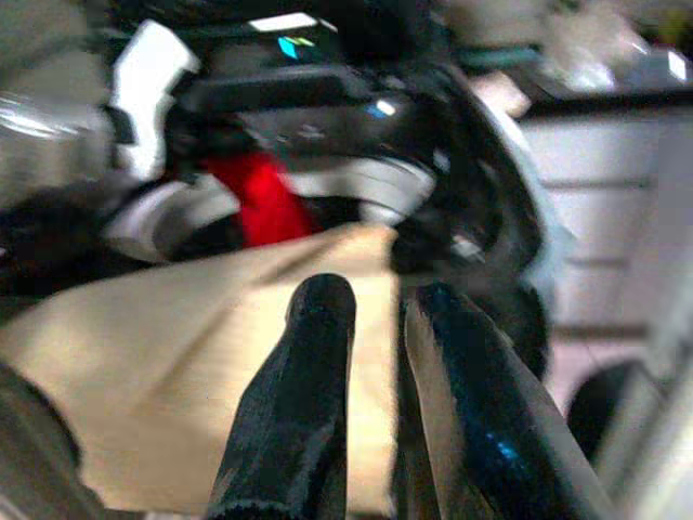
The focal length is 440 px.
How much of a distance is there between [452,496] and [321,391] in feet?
0.076

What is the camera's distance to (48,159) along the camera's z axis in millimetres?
276

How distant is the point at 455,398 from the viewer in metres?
0.064

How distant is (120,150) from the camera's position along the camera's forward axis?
315 mm

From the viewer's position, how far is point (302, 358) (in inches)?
2.66

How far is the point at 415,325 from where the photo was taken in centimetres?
9.1

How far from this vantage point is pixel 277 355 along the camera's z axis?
0.069 metres

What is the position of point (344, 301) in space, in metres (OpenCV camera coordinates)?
(0.000, 0.010, 0.090)

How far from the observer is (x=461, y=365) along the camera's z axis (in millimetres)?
67

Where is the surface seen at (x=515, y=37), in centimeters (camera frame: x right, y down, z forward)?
(31.8, -40.9, 82.1)

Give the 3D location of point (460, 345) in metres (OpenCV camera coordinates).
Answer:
(0.018, 0.015, 0.071)

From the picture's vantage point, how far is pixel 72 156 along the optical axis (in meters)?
0.286

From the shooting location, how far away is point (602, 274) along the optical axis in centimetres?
88.1

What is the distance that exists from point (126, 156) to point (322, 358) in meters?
0.308
